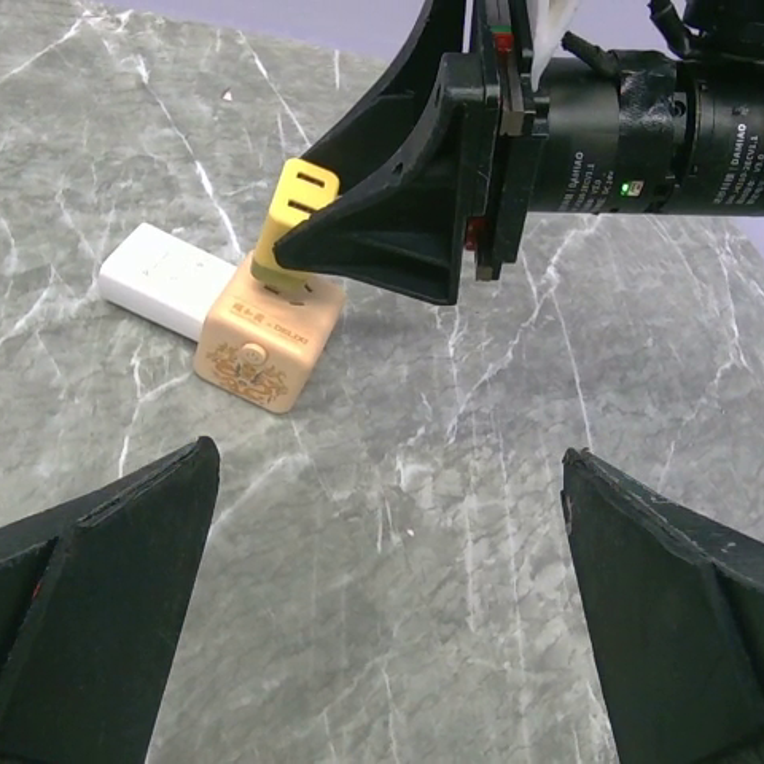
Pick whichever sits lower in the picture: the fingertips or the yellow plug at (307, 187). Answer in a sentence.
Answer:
The fingertips are lower in the picture.
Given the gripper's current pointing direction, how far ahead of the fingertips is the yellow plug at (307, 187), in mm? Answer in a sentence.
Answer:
Only counting the approach direction, the yellow plug at (307, 187) is forward of the fingertip plane by 157 millimetres.
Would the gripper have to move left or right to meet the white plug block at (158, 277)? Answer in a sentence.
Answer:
To center on the white plug block at (158, 277), the arm must translate left.
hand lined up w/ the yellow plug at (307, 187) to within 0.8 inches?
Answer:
nope
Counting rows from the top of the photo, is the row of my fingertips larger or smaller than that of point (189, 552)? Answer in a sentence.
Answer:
The row number is smaller for the fingertips.
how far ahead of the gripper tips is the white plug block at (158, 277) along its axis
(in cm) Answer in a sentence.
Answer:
The along-axis distance from the fingertips to the white plug block at (158, 277) works out to 16.6 centimetres.
